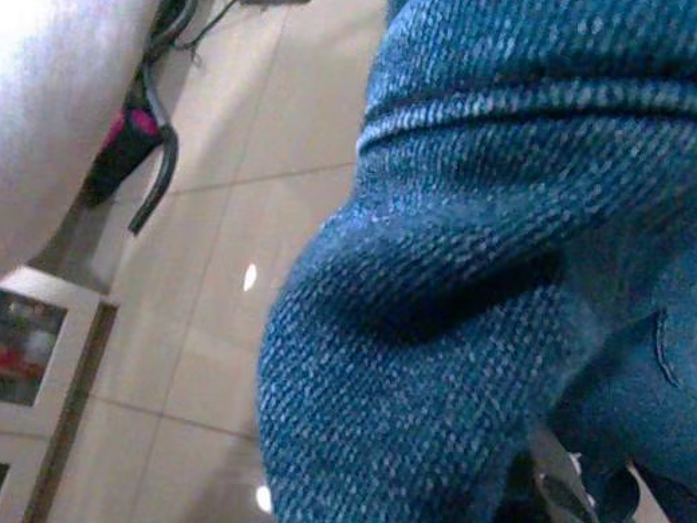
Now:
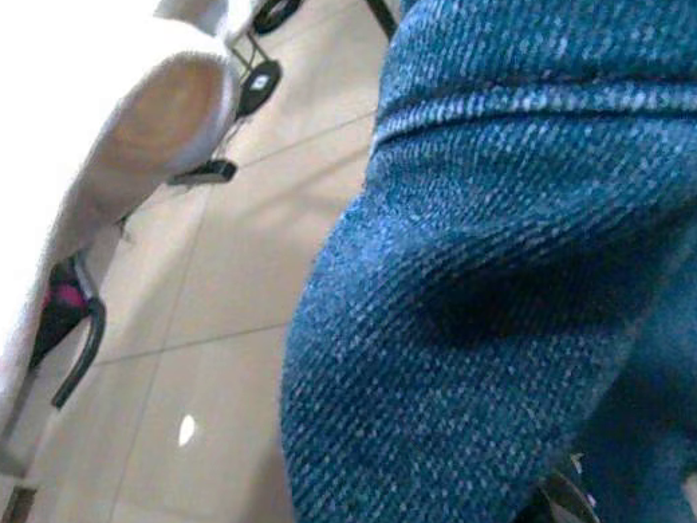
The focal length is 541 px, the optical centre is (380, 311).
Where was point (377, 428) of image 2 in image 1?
moved
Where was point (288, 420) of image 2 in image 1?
on the gripper
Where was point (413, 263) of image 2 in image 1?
moved
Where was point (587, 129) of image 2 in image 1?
moved
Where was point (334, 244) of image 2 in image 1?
moved
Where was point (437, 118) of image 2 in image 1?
moved
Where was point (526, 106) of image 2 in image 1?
moved
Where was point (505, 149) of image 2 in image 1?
moved
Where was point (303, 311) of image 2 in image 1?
moved
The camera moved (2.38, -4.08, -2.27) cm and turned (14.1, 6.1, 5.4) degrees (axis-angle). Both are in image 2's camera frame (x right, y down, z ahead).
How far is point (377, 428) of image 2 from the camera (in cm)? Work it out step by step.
In image 1: it moved, so can't triangulate
Estimated depth ~ 5.7 cm
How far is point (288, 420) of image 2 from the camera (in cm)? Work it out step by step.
In image 1: it moves with the camera, so can't triangulate
Estimated depth ~ 6.0 cm
